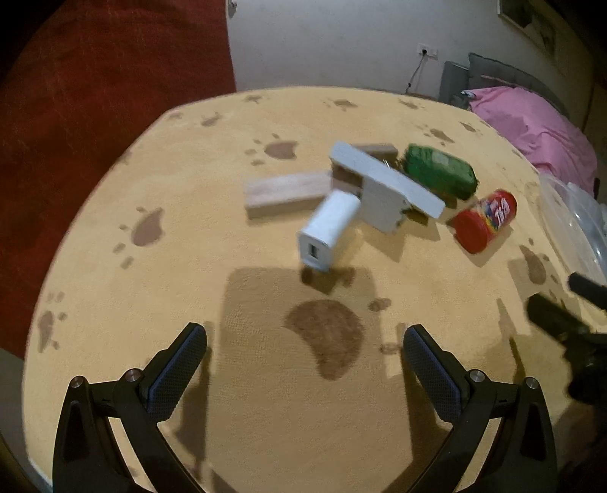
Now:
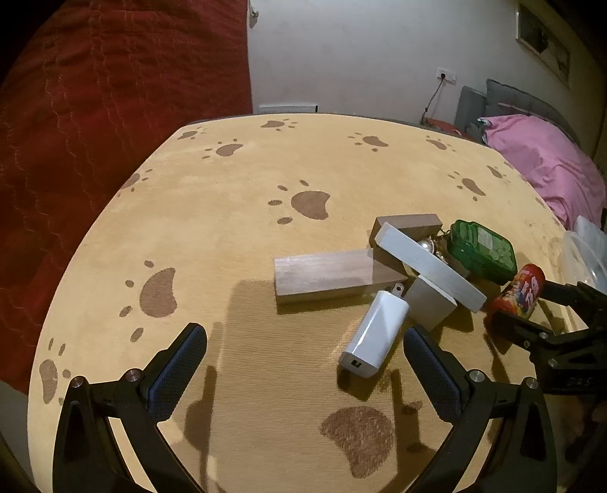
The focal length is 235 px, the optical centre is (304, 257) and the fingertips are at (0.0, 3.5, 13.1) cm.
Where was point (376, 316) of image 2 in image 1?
[329, 205]
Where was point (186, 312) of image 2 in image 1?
[170, 235]
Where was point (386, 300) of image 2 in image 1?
[340, 196]
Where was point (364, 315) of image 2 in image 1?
[318, 207]
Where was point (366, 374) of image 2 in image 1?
[327, 267]
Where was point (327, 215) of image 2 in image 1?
[296, 156]
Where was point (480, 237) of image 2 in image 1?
[434, 157]
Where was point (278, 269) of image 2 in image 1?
[247, 190]
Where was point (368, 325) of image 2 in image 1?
[321, 211]
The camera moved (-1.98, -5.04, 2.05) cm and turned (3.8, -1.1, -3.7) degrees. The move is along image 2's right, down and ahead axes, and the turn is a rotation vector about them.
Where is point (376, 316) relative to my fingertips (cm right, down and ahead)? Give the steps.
Same point in image 1: (329, 205)
Lens distortion: small
Corrected for the turn = (329, 205) rotated by (-3.8, 1.1, 3.7) degrees = (336, 223)
Shift in y = 223 - 316 = -93 px
Pixels from centre = 223 - 257 = -34 px
Depth = (focal length * move down - pixels from centre * move ahead) / shift = (235 * (-5.04) - (-34) * 2.05) / (-93) = (-1184.4 - (-69.7)) / (-93) = -1114.7 / (-93) = 12.0 cm
Right of the camera ~ 3.9 cm
Down from the camera ~ 3.1 cm
From the fingertips = (right, down, depth) - fingertips = (3.9, 3.1, 12.0) - (0.0, 3.5, 13.1) = (3.9, -0.4, -1.1) cm
Between the fingers? maybe
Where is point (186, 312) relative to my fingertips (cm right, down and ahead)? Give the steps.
Same point in image 1: (170, 235)
Lens distortion: too large to triangulate
Depth ~ 14.6 cm
Right of the camera ~ -8.2 cm
Down from the camera ~ 3.8 cm
From the fingertips = (right, down, depth) - fingertips = (-8.2, 3.8, 14.6) - (0.0, 3.5, 13.1) = (-8.2, 0.3, 1.5) cm
Between the fingers? no
